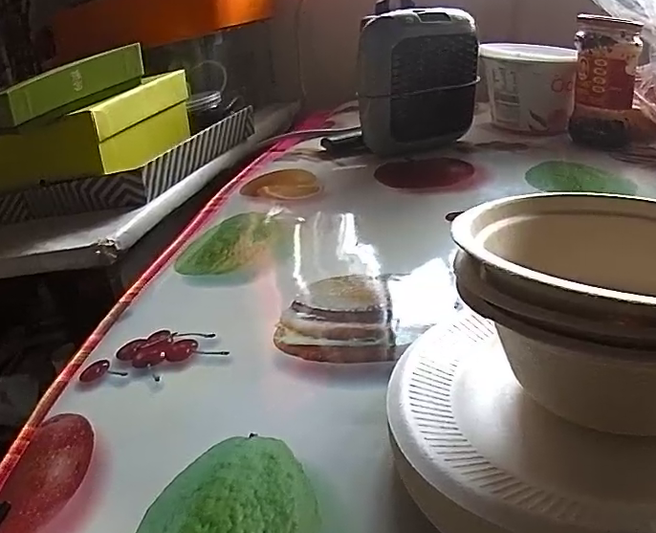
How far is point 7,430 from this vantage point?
28.10 inches

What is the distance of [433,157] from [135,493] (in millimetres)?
395

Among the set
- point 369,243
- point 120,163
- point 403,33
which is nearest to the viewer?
point 369,243

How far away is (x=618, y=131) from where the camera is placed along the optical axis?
20.50 inches

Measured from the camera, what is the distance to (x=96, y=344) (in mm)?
328

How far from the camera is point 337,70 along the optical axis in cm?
85.0

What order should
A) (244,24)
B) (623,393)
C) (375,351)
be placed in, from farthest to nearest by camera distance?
(244,24) > (375,351) > (623,393)

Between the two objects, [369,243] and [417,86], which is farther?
[417,86]

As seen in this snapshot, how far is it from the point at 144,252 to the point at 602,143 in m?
0.45

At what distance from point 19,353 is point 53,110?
40.1 cm

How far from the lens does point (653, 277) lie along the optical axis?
22.1cm

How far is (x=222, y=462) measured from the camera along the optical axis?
8.80 inches

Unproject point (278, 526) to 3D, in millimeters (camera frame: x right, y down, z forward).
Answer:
(-20, 88, 190)

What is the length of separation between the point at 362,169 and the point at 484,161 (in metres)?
0.10

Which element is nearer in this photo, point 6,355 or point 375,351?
point 375,351

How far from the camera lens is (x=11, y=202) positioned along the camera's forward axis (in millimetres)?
608

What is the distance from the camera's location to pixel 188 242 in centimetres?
43.1

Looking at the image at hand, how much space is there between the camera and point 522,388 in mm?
206

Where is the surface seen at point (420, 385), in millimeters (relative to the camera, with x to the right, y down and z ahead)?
(34, 43, 210)

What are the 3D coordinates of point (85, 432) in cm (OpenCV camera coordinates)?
(-11.9, 6.9, 25.7)

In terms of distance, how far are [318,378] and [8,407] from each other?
2.106 feet

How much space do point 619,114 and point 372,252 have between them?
32.3 centimetres

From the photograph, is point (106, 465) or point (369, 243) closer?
point (106, 465)
